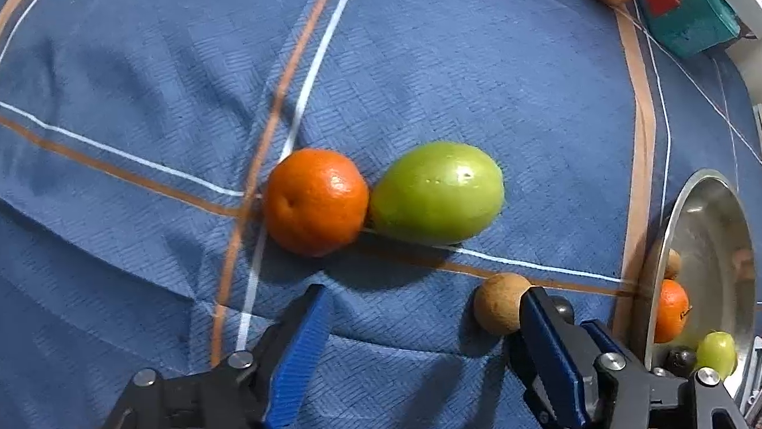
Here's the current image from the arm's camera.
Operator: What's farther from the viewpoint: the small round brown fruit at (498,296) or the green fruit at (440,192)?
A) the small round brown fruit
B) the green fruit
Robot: A)
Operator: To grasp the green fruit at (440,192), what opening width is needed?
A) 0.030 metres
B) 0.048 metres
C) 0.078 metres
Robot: B)
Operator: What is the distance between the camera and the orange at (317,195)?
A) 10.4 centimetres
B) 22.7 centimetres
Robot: A)
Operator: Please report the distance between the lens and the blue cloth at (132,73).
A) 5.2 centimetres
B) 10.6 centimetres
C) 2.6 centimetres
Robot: B)
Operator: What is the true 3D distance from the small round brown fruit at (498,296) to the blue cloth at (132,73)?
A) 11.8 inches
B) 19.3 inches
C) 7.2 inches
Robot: C)
